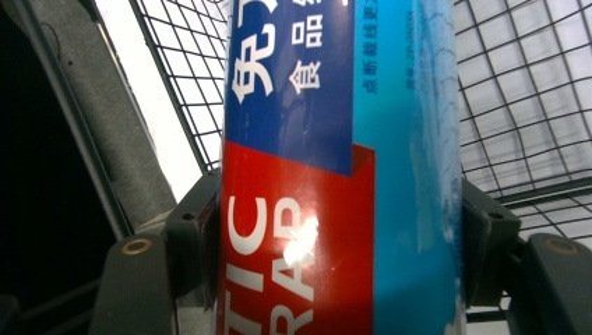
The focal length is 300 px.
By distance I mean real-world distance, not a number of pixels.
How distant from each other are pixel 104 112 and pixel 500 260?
1.318 m

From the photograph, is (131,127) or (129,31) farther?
(131,127)

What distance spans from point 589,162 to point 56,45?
1529mm

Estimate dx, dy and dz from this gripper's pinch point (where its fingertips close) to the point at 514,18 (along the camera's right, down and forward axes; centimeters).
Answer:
(8.5, -7.2, 1.6)

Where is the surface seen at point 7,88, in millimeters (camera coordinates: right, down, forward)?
(-932, -256, 973)

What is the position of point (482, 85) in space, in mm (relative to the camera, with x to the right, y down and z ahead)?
(87, -38, 140)

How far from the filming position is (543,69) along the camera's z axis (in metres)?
0.129

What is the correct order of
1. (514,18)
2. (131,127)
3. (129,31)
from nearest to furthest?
(514,18) < (129,31) < (131,127)

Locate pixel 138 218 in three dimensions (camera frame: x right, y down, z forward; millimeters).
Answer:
(-610, 197, 1169)

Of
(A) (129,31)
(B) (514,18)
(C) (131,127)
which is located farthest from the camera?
(C) (131,127)

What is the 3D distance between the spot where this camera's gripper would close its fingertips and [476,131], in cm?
8.7

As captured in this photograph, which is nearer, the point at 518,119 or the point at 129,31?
the point at 518,119

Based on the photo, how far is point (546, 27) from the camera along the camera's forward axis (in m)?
0.126

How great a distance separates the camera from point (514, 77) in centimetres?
13.4

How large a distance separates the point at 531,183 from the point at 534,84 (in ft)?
0.147

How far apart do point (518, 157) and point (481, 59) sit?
4.9 centimetres

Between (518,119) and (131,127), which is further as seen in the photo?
(131,127)

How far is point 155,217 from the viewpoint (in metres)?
1.133

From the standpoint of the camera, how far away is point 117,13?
213mm

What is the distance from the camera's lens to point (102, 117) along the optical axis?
1.128 metres

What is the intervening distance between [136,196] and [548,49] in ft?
4.112

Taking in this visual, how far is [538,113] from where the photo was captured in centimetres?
13.4

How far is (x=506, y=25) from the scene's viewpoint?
0.131 meters

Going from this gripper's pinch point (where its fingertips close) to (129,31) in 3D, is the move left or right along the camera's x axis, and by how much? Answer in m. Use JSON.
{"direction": "left", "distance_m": 0.128}

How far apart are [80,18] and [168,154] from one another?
120.4 cm

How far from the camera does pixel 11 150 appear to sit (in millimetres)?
912
